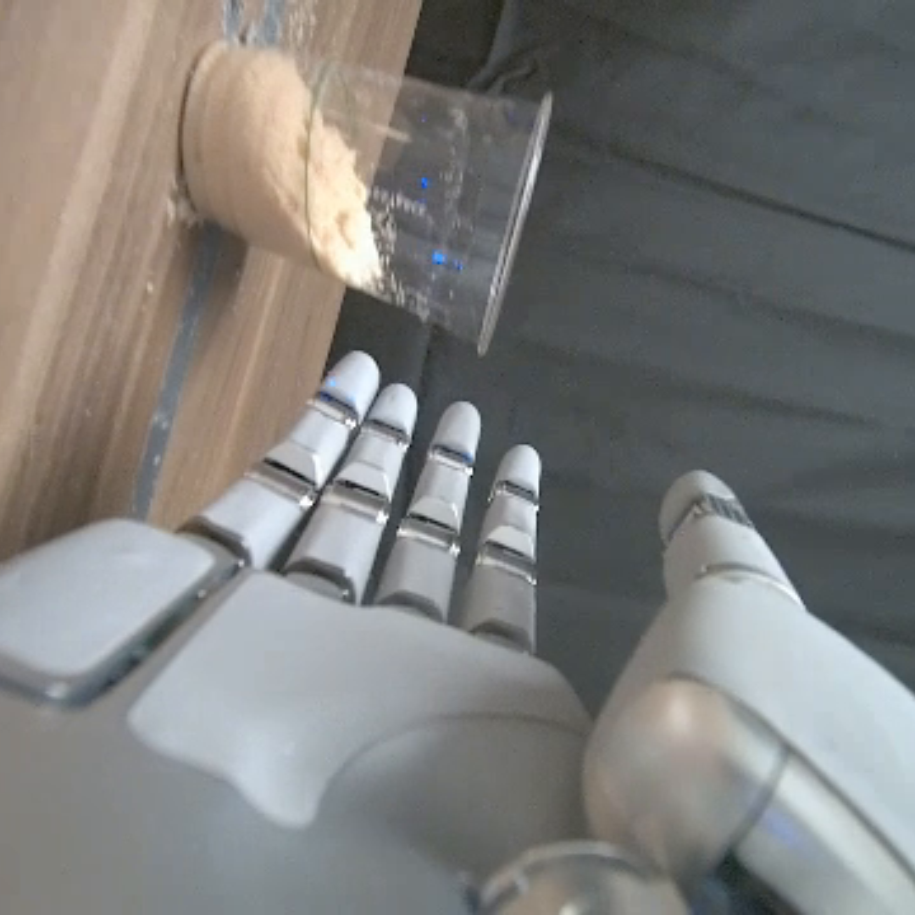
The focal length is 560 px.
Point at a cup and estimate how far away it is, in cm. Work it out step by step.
Location: (362, 166)
Edges: (181, 136), (520, 226)
Size in the image = √((520 − 181)² + (226 − 136)²) = 351 px
Actual size ≈ 12.4 cm
Depth = focal length × actual size / size in the image = 560 × 12.4 / 351 = 19.8 cm
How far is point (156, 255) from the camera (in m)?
0.205
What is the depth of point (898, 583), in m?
0.578
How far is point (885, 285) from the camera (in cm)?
56.8
